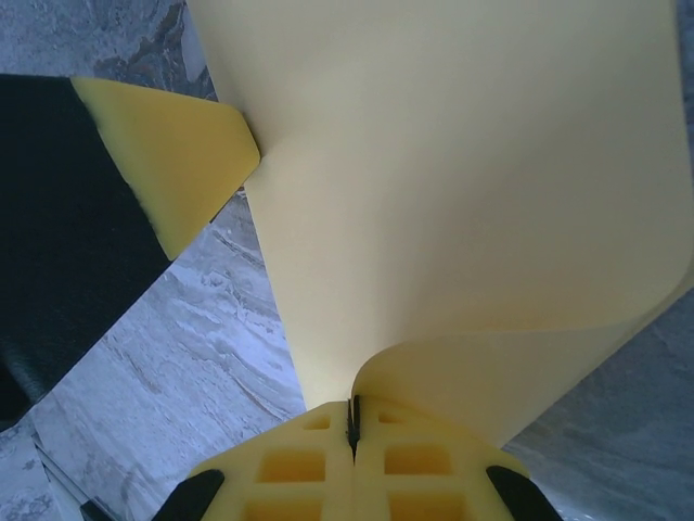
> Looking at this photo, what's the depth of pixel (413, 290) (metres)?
It's about 0.091 m away.
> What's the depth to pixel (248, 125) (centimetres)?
10.9 cm or so.
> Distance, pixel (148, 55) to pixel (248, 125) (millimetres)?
I'd say 50 mm.
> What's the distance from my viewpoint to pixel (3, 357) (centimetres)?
The camera is 6.9 cm from pixel (3, 357).
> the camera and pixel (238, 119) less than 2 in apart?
No
